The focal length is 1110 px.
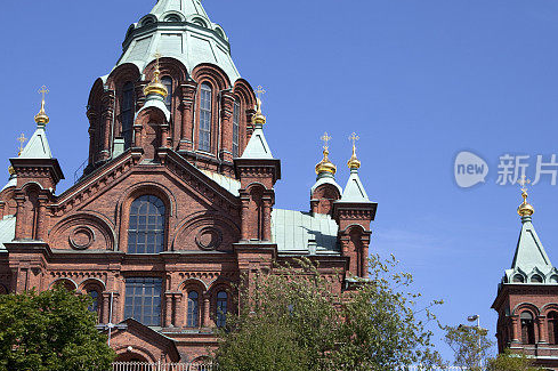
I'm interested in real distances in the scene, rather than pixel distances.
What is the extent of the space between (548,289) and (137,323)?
2071 centimetres

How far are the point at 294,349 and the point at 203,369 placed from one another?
601 centimetres

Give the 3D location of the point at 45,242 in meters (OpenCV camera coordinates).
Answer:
(-9.39, 2.29, 44.53)

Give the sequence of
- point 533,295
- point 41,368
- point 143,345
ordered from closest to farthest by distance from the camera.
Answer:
point 41,368 → point 143,345 → point 533,295

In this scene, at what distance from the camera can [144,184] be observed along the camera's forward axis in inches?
1830

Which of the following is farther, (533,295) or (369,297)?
(533,295)

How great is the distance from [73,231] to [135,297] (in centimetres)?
386

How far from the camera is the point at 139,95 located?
177 feet

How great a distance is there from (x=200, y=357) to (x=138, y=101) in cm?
1580

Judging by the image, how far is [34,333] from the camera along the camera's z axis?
109ft

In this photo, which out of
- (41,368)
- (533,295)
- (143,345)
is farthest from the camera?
(533,295)

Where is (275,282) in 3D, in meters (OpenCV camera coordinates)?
(-0.12, 3.37, 38.72)

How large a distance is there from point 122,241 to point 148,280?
196 cm

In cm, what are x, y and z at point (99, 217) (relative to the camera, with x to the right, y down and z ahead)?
(-742, 132, 4601)

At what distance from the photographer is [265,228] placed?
44686 mm

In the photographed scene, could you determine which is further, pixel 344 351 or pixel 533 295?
pixel 533 295

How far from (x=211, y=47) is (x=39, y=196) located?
588 inches

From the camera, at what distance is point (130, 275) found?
4536 centimetres

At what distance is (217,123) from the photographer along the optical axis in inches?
2148

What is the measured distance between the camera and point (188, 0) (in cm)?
5960

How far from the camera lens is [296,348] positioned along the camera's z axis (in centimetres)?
3375

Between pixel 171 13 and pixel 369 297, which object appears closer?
pixel 369 297

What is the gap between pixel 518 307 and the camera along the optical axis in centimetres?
5232
